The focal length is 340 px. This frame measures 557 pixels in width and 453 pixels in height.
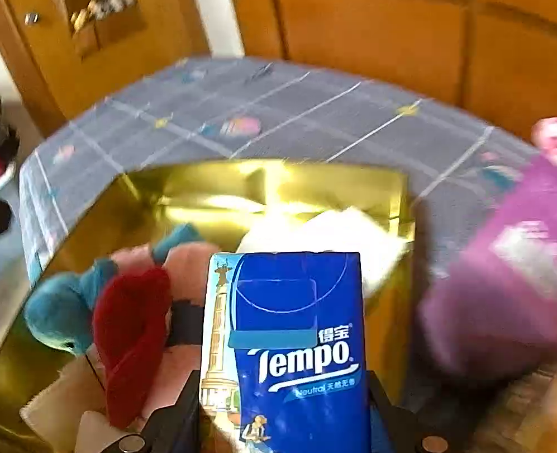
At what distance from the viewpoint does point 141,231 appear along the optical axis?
33.5 cm

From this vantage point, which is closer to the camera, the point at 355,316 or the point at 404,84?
the point at 355,316

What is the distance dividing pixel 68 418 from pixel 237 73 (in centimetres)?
62.9

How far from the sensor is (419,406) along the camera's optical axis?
16.9 centimetres

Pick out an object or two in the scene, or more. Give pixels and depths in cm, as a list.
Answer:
- blue tissue pack [286, 359]: 9.7 cm

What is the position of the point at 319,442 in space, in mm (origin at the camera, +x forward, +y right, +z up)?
(84, 12, -61)

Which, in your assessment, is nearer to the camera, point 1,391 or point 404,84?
point 1,391

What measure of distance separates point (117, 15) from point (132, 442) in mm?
2027

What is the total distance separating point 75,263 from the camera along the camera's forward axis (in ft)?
0.91

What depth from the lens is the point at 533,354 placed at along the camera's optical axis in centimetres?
10.6

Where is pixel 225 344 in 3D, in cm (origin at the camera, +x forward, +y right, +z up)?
(10.0, -1.6, -3.6)

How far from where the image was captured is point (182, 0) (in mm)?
1569

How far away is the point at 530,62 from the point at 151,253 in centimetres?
46.3

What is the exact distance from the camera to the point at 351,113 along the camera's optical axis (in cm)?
42.3

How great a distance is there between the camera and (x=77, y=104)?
151.4 cm

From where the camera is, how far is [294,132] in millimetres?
410

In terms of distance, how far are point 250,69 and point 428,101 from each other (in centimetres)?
36.3

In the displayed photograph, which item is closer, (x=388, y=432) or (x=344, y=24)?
(x=388, y=432)
